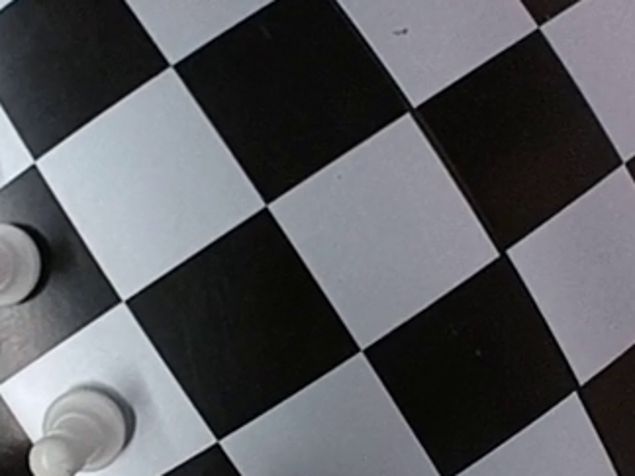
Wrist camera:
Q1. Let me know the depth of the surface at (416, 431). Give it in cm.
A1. Roughly 12.2 centimeters from the viewpoint.

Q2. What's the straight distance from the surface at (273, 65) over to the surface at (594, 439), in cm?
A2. Estimated: 9.7 centimeters.

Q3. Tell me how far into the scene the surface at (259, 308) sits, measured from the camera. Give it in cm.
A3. About 12.0 centimeters from the camera.

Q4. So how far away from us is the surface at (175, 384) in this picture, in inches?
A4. That's 4.7 inches.

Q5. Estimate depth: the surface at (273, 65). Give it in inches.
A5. I'd estimate 4.7 inches.

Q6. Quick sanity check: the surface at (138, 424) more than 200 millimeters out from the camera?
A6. no

